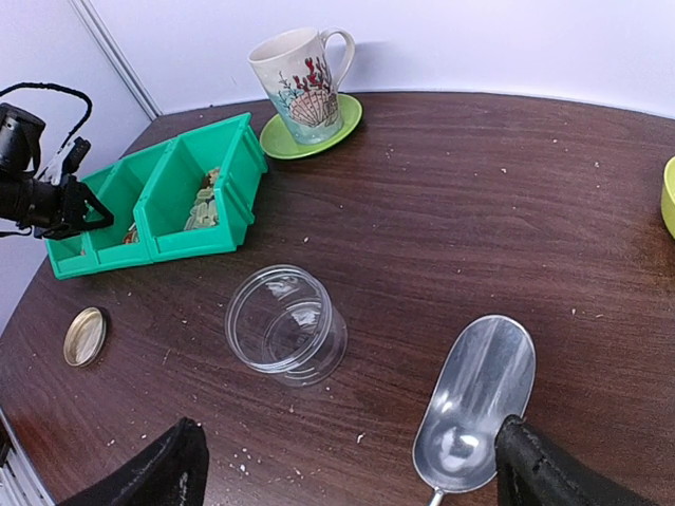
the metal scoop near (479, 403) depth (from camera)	20cm
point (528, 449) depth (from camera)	7cm
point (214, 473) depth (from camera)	25cm
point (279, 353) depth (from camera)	30cm
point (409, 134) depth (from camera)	43cm
